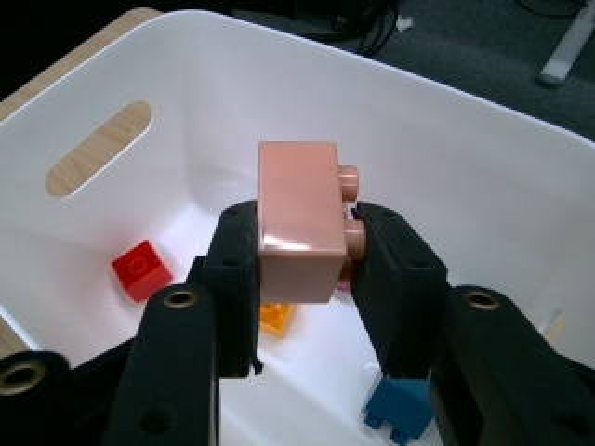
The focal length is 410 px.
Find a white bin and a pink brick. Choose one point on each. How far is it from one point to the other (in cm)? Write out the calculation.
White bin: at (476, 168), depth ≈ 19.5 cm
Pink brick: at (302, 220), depth ≈ 9.3 cm
Difference across the image ≈ 9.6 cm
Depth difference = 19.5 − 9.3 = 10.2 cm
Total distance = √(difference across the image² + depth difference²) = √(9.6² + 10.2²) = 14.0 cm
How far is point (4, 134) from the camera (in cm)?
20.3
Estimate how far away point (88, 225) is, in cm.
27.1
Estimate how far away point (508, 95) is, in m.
1.281
